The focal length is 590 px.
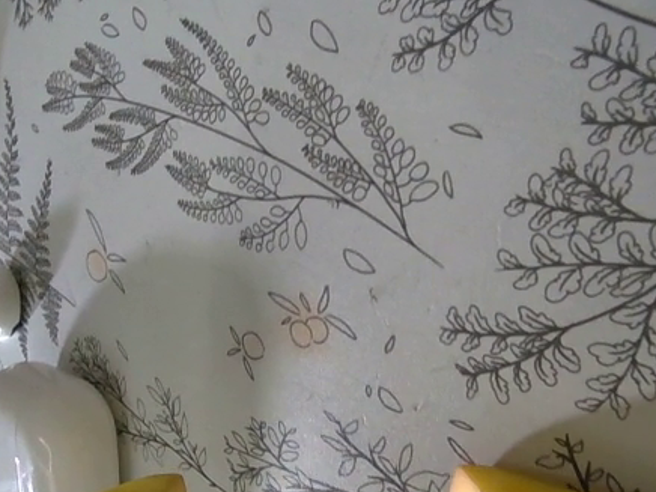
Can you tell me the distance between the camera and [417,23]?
8.8cm

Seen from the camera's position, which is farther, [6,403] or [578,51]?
[6,403]

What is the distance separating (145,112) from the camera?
0.12m

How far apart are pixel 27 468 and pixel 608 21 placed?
0.14 metres

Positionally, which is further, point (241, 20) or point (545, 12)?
point (241, 20)

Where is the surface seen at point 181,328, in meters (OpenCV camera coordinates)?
(-0.032, 0.018, 0.127)

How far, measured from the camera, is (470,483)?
0.08m

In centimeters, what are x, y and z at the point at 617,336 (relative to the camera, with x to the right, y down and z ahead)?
(3.8, 1.2, 7.6)

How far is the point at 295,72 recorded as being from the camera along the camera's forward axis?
0.10 meters

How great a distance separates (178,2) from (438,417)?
0.298 ft

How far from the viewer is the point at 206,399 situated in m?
0.12

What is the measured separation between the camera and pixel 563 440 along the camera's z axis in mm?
82

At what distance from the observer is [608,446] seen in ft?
0.26

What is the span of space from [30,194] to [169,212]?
57 mm

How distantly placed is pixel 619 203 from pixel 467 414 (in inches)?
1.49

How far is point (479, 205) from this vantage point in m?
0.09

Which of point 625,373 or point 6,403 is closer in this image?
point 625,373

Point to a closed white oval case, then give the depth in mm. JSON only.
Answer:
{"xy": [48, 443], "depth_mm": 130}
